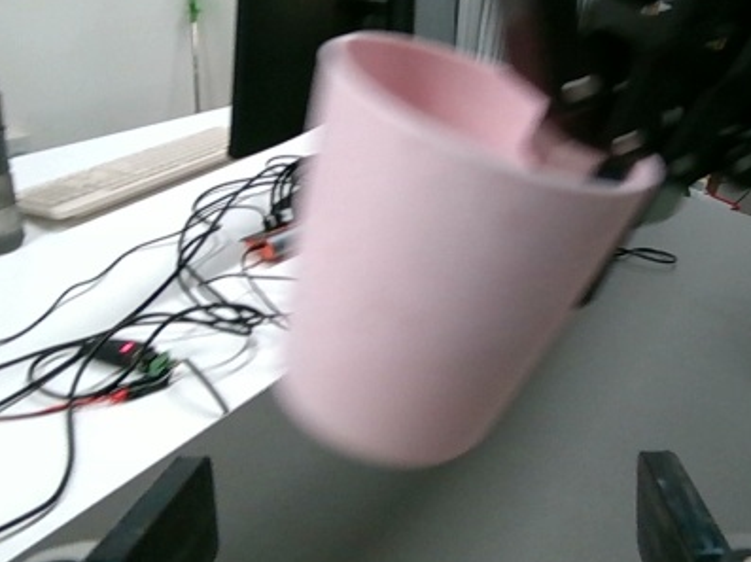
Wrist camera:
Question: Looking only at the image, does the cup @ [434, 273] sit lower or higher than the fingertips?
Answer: The cup @ [434, 273] is higher in the image.

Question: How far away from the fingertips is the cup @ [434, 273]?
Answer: 5.1 centimetres in a straight line.

